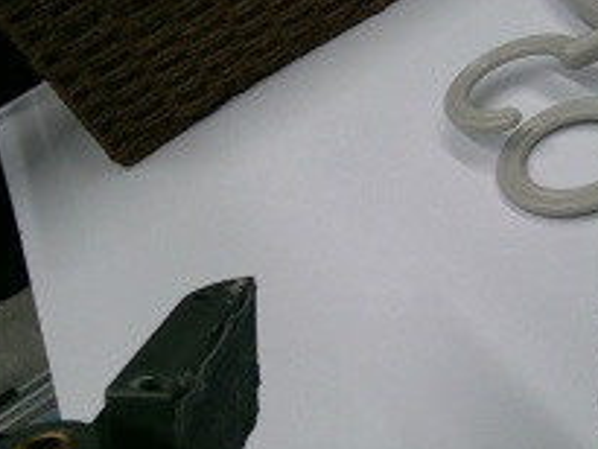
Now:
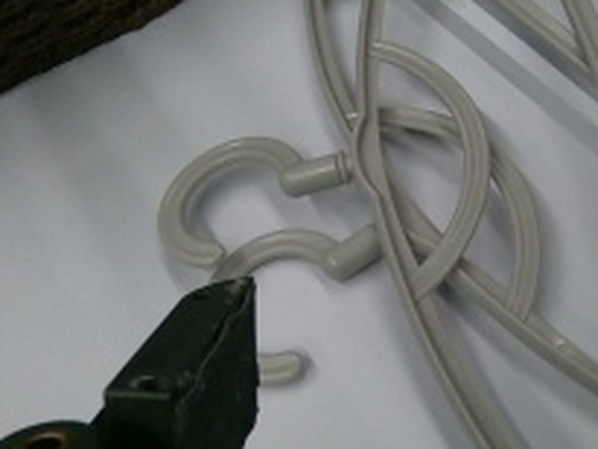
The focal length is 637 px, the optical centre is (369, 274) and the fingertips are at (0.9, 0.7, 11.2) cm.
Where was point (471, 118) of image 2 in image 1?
out of view
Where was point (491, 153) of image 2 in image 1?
out of view
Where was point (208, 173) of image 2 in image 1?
[488, 69]
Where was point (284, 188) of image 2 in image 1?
[565, 63]
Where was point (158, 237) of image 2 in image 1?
[446, 123]
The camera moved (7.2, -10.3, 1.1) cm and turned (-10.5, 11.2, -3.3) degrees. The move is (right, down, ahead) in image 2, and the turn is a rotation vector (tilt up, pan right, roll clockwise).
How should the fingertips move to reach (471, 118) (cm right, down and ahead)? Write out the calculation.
In image 1: out of view, so can't triangulate
Depth by eye: about 24.1 cm
Right of the camera = (x - centre x) * depth / focal length = (471 - 369) * 24.1 / 637 = 3.9 cm
Down from the camera = (y - centre y) * depth / focal length = (118 - 274) * 24.1 / 637 = -5.9 cm
Offset = (right, down, depth) - fingertips = (3.9, -5.9, 24.1) - (0.9, 0.7, 11.2) = (3.0, -6.6, 12.9) cm
Would closing now pinch that exact spot? no
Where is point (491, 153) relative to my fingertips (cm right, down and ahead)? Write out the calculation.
In image 1: out of view, so can't triangulate
Depth by eye: about 24.2 cm
Right of the camera = (x - centre x) * depth / focal length = (491 - 369) * 24.2 / 637 = 4.6 cm
Down from the camera = (y - centre y) * depth / focal length = (153 - 274) * 24.2 / 637 = -4.6 cm
Offset = (right, down, depth) - fingertips = (4.6, -4.6, 24.2) - (0.9, 0.7, 11.2) = (3.7, -5.3, 13.0) cm
Would closing now pinch that exact spot? no
